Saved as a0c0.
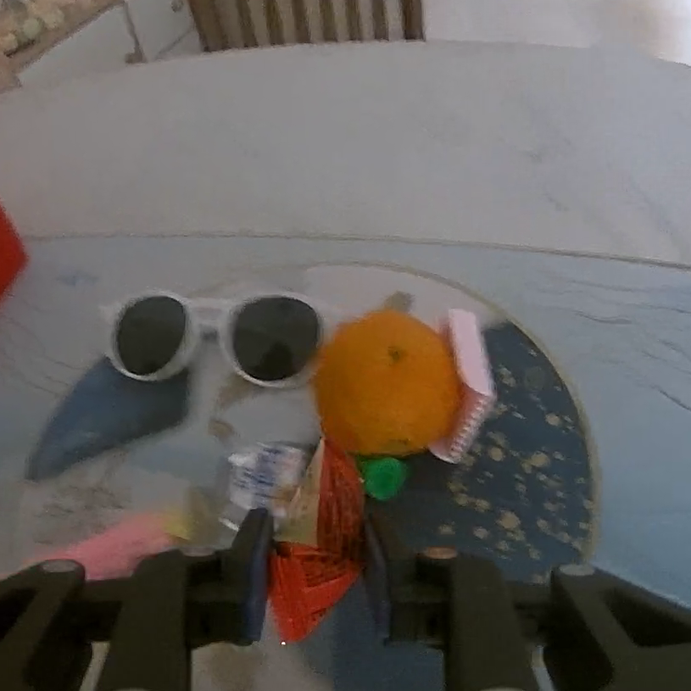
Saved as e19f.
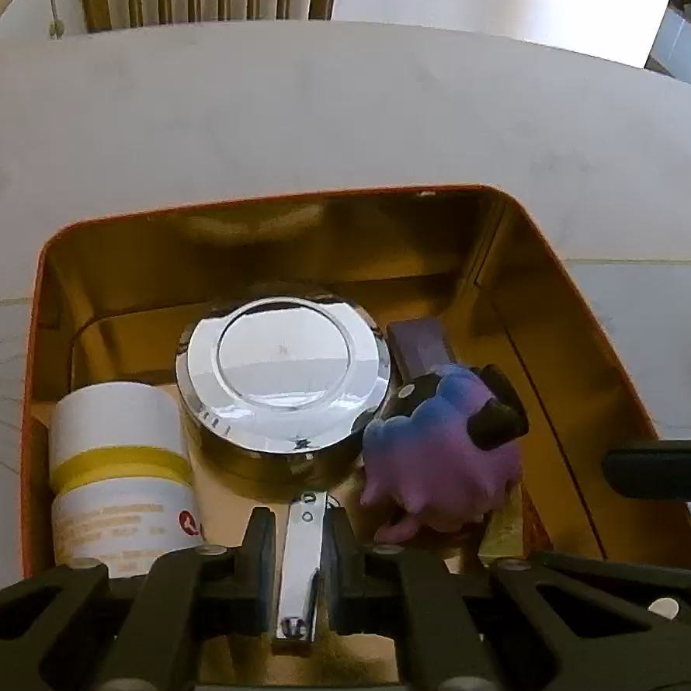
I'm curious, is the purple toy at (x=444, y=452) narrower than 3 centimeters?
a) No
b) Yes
a

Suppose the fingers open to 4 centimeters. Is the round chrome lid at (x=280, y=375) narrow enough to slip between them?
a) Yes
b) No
b

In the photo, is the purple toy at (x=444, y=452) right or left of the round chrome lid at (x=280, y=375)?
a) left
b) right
b

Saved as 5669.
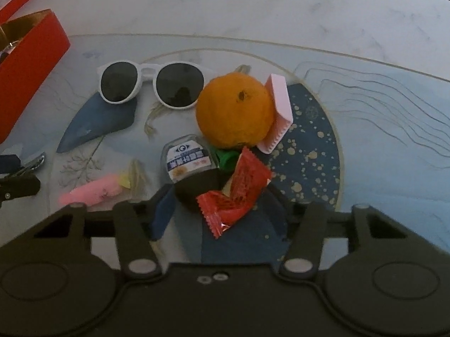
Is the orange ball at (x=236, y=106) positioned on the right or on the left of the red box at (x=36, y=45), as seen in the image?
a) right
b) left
a

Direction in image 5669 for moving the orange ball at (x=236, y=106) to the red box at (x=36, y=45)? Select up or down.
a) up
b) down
a

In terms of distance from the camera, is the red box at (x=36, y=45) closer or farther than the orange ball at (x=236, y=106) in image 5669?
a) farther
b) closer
a

